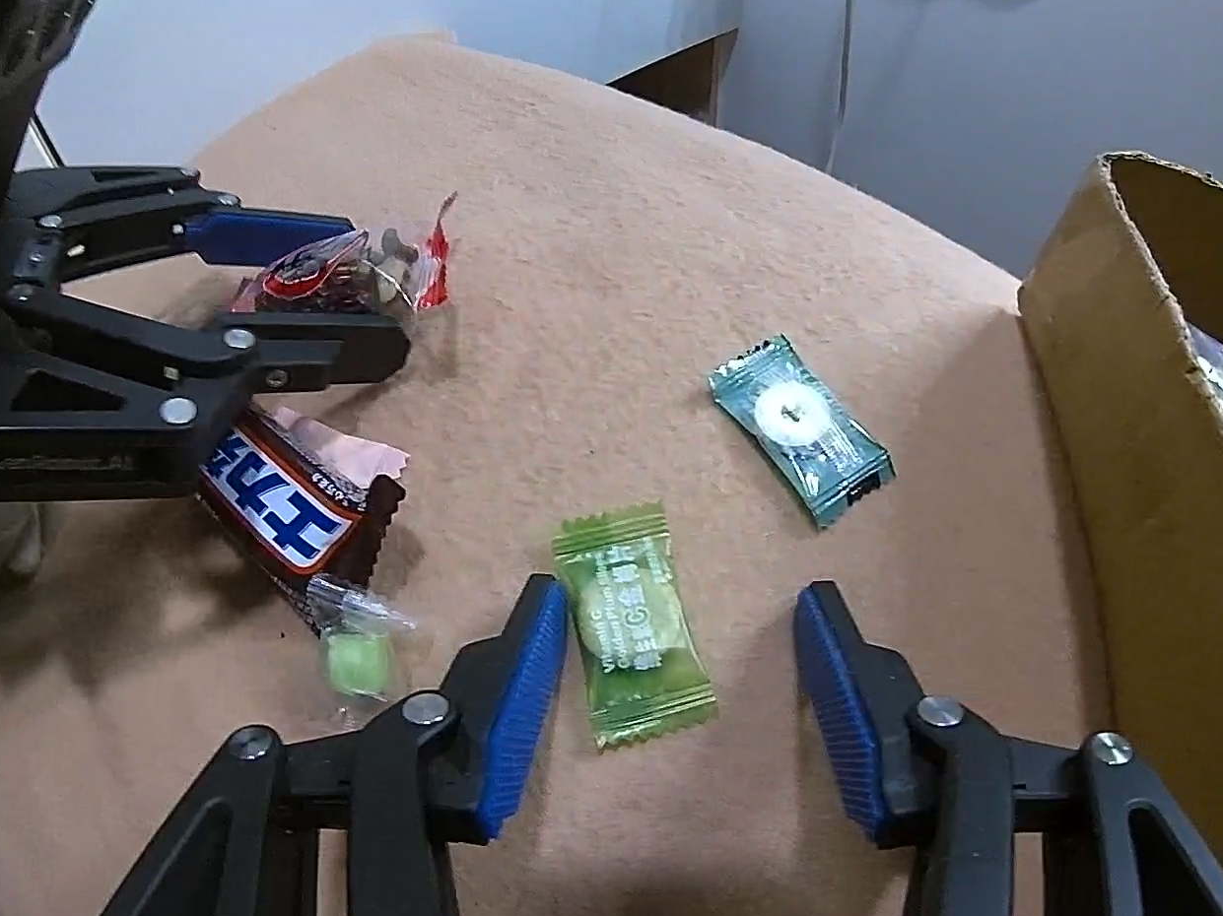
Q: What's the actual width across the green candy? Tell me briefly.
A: Something like 2.2 centimeters.
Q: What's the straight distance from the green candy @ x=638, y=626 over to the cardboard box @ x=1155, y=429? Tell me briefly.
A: ~11.5 centimeters
